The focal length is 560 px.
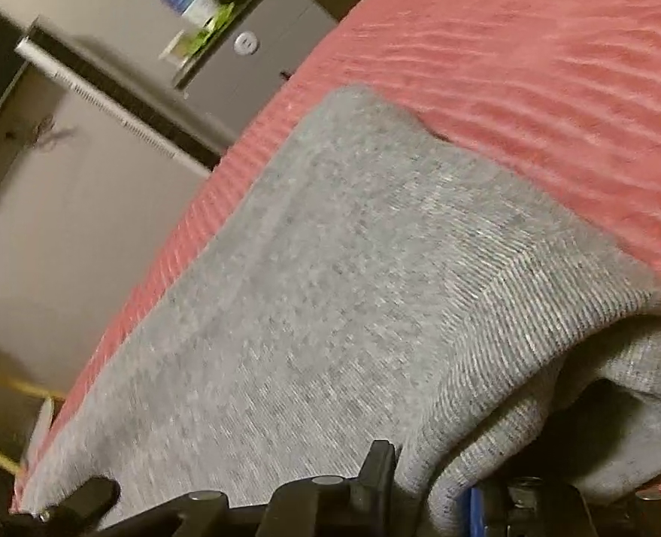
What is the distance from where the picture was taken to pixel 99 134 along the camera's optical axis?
183.3cm

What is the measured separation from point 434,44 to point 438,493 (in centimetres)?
34.0

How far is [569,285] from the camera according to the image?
10.4 centimetres

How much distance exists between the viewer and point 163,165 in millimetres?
1935

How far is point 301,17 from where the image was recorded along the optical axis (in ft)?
4.525

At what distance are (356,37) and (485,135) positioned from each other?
12.08 inches

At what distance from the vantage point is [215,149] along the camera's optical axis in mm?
1641

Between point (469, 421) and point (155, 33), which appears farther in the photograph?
point (155, 33)

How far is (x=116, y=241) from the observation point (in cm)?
198.5

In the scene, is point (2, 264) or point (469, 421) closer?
point (469, 421)

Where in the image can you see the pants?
[344, 281]

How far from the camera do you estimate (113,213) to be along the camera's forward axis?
1948 millimetres

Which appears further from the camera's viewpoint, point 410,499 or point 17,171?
point 17,171

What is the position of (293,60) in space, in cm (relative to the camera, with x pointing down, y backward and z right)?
(-54.2, -141.2, -11.0)

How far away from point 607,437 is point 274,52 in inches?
56.29

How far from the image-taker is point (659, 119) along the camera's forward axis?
0.181 metres

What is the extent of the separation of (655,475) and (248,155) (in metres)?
0.495

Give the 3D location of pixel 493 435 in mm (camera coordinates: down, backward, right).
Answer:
(31, -100, 30)
